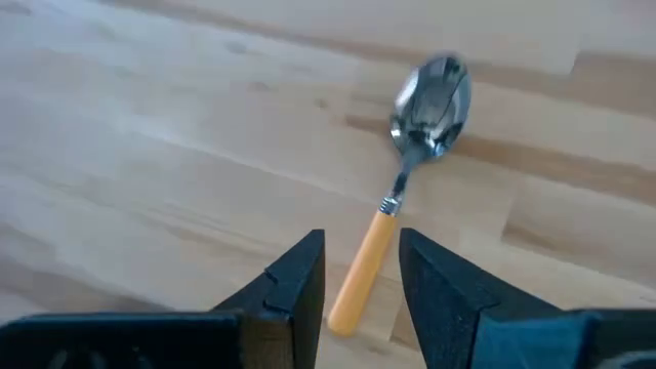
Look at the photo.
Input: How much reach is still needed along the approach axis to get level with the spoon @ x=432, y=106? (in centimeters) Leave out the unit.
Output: 9.6
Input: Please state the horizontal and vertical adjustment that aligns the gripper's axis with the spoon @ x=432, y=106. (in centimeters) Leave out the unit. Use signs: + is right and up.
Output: [4.4, 3.1]
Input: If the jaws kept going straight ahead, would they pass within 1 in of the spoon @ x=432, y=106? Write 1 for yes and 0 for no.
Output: 0
